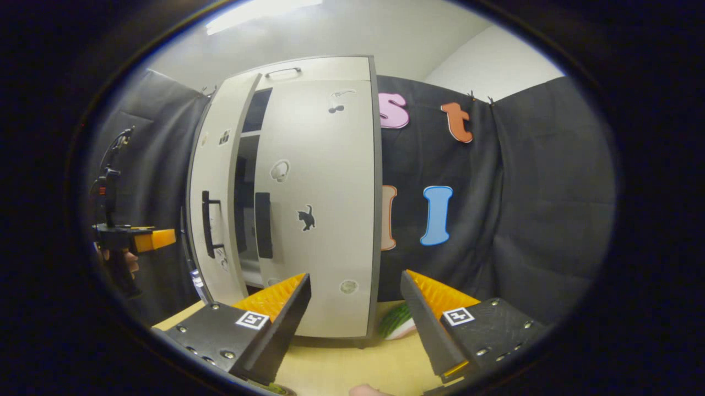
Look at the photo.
Please determine how far apart the surface at column 304, row 132 and the surface at column 477, row 108 are. Give it in meters. Leave out the unit.
1.034

Seen from the camera, which is farther off, the surface at column 383, row 244 or the surface at column 304, row 132?
surface at column 383, row 244

Estimate the distance from the camera to the surface at column 477, row 108. Give it in meters. Leave out the unit.
0.711

how far away is the surface at column 408, row 265 from the camera in this shot
Give it in meters. Leave out the unit.
0.755

depth of the surface at column 408, row 153
Give it in meters. Leave out the unit.
0.712

Depth reading at the surface at column 316, row 292 (meters)? Leave out the unit.
0.358

How far does the camera sit from the surface at column 272, row 82 (meters)? Leave out the unit.
0.355

How far would I have to move to get from the surface at column 408, row 265 to the surface at column 272, row 82 in a straight line (meters)? Leave out the unit.
0.970

